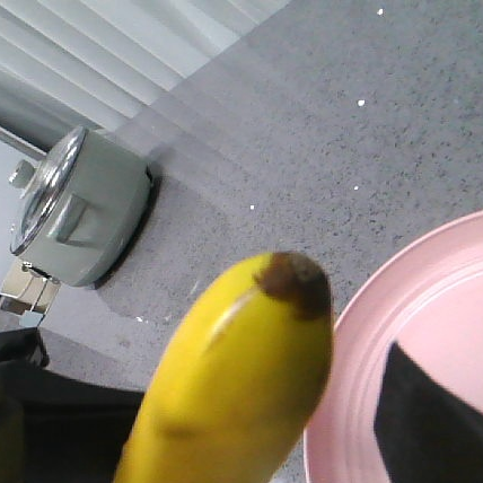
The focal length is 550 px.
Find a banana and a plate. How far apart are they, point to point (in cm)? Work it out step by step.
Banana: at (234, 394), depth ≈ 11.9 cm
Plate: at (462, 296), depth ≈ 30.1 cm
Gap in the image plane ≈ 13.9 cm
Depth gap = 30.1 - 11.9 = 18.2 cm
Total distance = √(gap in the image plane² + depth gap²) = √(13.9² + 18.2²) = 22.9 cm
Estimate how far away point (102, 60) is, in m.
1.152
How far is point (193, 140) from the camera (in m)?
0.847
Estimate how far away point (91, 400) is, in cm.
19.8
